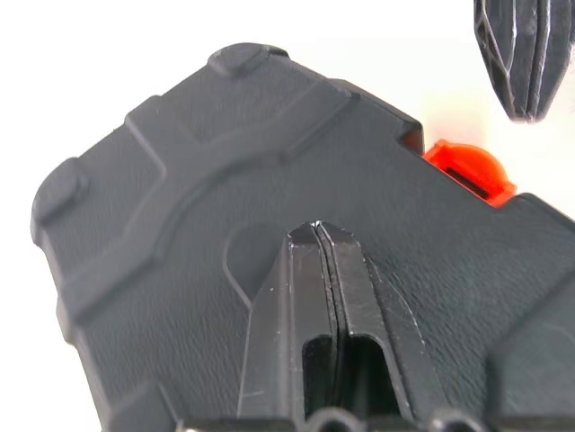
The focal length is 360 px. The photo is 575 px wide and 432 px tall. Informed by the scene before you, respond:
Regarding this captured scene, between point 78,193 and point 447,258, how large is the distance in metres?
0.141

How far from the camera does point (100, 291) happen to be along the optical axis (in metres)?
0.119

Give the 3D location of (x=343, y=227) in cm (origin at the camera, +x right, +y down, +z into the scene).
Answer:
(1.7, 0.3, 10.7)

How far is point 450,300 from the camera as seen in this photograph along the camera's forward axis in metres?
0.090

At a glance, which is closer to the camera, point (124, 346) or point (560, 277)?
point (560, 277)

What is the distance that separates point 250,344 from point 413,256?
0.056 m

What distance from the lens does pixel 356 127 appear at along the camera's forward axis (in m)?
0.122

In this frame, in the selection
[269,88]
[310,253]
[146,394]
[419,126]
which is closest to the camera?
[310,253]

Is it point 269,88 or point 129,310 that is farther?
point 269,88

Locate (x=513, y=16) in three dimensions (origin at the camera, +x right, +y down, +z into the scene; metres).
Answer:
(0.075, -0.066, 0.117)

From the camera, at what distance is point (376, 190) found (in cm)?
11.0

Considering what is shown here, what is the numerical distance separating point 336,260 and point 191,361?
0.182ft

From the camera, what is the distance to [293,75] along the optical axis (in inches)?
5.77

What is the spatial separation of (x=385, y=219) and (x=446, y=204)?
0.68 inches

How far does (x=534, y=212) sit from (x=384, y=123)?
52 millimetres

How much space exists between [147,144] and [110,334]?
0.079m

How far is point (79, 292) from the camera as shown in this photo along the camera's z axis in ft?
0.399

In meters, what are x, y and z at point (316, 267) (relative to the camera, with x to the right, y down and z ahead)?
(0.006, 0.010, 0.069)

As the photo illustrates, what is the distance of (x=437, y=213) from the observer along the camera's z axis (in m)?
0.101

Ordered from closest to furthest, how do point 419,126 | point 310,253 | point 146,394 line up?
point 310,253 → point 146,394 → point 419,126

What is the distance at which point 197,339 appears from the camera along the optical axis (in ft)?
0.333

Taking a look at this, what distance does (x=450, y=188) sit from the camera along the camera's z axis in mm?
103
